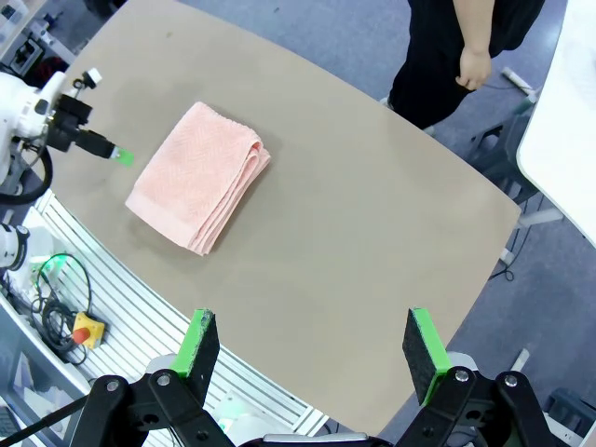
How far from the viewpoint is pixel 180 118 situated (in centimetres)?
69.5

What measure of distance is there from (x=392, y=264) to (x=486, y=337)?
4.017ft

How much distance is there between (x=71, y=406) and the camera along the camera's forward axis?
1.820 feet

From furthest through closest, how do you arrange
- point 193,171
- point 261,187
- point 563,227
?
point 563,227
point 261,187
point 193,171

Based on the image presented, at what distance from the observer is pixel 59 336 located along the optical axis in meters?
0.789

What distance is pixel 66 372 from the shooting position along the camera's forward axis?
2.389 feet

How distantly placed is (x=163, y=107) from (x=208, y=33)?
22.4cm

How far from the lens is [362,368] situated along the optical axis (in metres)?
0.628

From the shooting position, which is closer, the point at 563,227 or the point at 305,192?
the point at 305,192

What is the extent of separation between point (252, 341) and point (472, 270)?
0.474 meters

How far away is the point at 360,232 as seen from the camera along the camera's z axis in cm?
65.5

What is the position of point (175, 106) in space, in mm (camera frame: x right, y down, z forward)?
(-283, -279, 698)

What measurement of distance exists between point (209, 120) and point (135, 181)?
227 millimetres

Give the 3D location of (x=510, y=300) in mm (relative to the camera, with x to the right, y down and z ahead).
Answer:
(1092, 367, 1483)

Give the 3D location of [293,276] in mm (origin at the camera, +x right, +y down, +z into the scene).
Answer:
(-12, 91, 651)

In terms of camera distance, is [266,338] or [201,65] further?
[201,65]

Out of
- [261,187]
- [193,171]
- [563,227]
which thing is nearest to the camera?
[193,171]

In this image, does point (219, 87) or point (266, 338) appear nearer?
point (266, 338)

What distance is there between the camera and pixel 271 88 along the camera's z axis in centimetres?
69.3

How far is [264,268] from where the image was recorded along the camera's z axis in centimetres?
65.5

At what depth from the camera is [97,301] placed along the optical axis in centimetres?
80.6

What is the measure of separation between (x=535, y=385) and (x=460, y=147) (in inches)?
55.46

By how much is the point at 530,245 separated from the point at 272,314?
1.545 m
